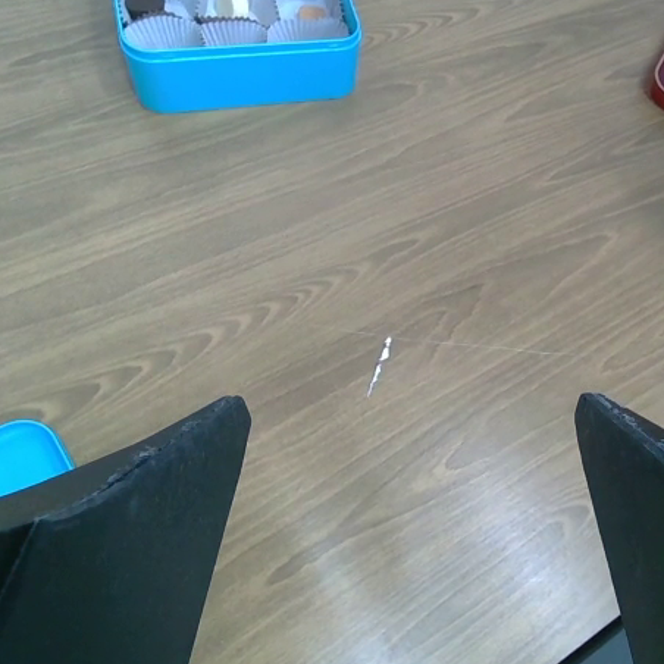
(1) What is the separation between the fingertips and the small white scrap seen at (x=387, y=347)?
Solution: The fingertips are 11.0in from the small white scrap seen at (x=387, y=347).
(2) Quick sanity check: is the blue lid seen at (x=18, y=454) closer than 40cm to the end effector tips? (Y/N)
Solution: Y
